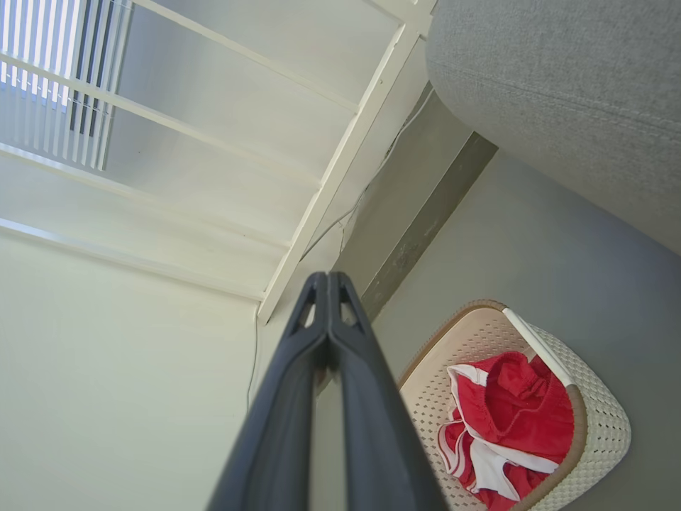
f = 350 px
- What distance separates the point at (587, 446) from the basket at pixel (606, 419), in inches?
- approx 2.3 in
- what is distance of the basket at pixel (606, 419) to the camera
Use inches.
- Depth: 13.6 in.
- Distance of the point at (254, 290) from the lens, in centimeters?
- Roughly 102.3 cm from the viewpoint.
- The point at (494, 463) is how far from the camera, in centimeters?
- I'd say 46.6 cm.
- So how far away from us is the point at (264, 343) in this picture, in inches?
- 41.5 in from the camera.
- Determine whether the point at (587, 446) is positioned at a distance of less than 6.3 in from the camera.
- no
